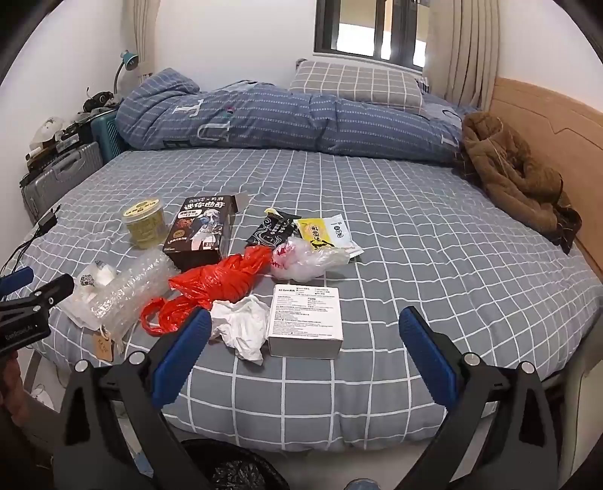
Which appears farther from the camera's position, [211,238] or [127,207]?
[127,207]

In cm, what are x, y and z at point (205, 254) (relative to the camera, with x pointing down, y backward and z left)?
(1.2, -30.1, 14.1)

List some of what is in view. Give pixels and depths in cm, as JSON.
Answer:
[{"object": "white box", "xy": [306, 320], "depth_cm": 21.8}]

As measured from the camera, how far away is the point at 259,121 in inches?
29.51

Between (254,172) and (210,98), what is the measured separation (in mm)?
467

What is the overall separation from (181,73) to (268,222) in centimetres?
127.4

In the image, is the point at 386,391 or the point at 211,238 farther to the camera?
the point at 211,238

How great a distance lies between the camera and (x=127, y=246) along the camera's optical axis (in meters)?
0.335

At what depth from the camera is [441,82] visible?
0.915 m

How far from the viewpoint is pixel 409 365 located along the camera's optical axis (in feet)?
0.734

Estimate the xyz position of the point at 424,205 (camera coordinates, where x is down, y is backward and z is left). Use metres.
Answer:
(-0.101, -0.530, -0.297)

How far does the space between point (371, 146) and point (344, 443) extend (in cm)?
87.7

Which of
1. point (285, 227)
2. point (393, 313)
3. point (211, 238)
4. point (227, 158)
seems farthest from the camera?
point (227, 158)

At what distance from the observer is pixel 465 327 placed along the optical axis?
25.8 cm

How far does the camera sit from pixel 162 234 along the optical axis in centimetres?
35.2

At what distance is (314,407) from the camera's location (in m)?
0.188

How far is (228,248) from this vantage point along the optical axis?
0.361 m

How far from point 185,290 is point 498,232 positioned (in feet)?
2.220
